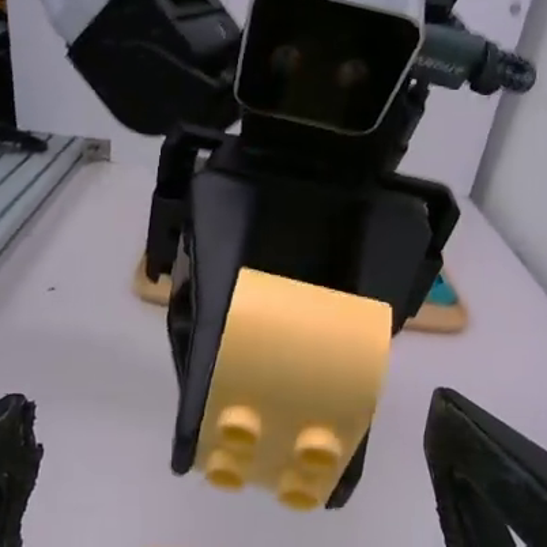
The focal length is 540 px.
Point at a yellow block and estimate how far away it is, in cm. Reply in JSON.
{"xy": [300, 369], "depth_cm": 10.3}
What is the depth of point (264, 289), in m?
0.111
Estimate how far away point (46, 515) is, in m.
0.366
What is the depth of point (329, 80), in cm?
14.1
